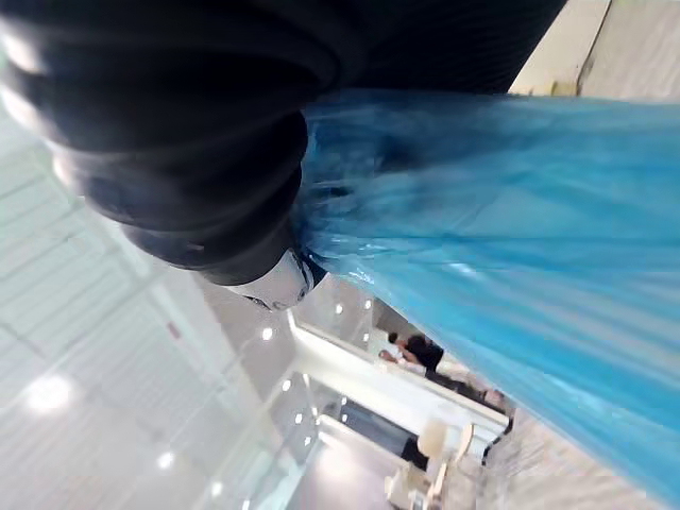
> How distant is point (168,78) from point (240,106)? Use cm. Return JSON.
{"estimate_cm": 1.3}
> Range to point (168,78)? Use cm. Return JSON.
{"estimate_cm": 5.8}
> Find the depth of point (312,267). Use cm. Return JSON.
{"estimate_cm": 13.0}
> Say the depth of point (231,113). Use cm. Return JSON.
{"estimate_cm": 6.4}
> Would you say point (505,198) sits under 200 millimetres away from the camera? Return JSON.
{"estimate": true}
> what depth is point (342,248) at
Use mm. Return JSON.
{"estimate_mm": 110}
